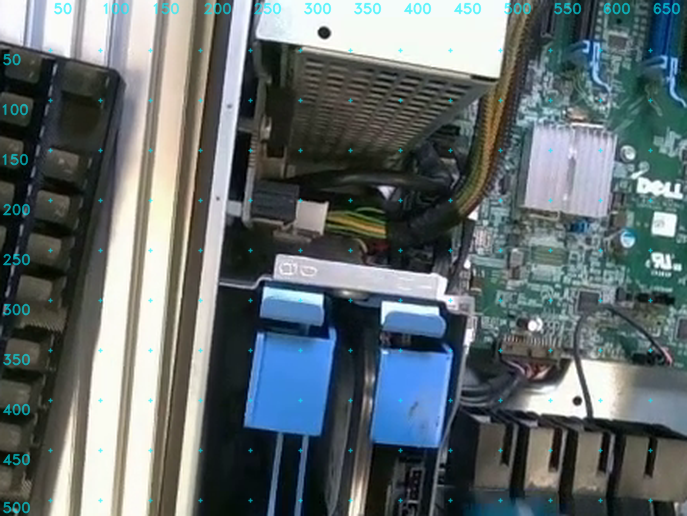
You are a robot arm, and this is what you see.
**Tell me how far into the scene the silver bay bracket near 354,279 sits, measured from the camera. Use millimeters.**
165

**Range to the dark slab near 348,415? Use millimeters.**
187

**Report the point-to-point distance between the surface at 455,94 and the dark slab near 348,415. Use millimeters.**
100

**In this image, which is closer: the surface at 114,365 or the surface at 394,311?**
surface at 394,311

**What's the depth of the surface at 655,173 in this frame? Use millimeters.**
323

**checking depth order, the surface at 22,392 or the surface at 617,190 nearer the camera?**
surface at 22,392

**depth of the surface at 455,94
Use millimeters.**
176

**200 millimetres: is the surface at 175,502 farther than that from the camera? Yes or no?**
No

